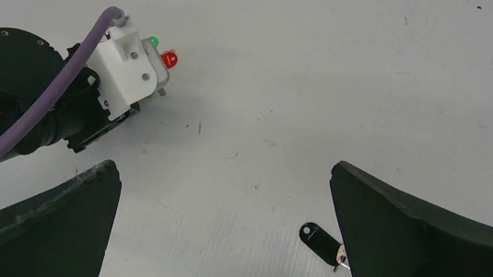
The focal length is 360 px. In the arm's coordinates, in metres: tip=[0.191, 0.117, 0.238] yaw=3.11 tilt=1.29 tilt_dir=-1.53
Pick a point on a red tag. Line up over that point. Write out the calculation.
Red tag: pixel (173, 61)
Going straight down, the gripper lands at: (289, 230)
Error right in the picture ~ -0.135 m
Error up in the picture ~ 0.218 m
Picture right, in the arm's axes = (cos(yaw), sin(yaw)) = (cos(3.11), sin(3.11)) = (-1.000, 0.032)
Picture up, in the arm's axes = (-sin(yaw), cos(yaw)) = (-0.032, -1.000)
Move = error right * picture right + error up * picture up = -0.135 * (-1.000, 0.032) + 0.218 * (-0.032, -1.000) = (0.128, -0.222) m
New position = tip + move = (0.191, 0.117) + (0.128, -0.222) = (0.319, -0.105) m
Distance to move = sqrt(0.128**2 + (-0.222)**2) = 0.256 m
Lined up before moving (within 0.02 m)? 0.256 >= 0.02, so no
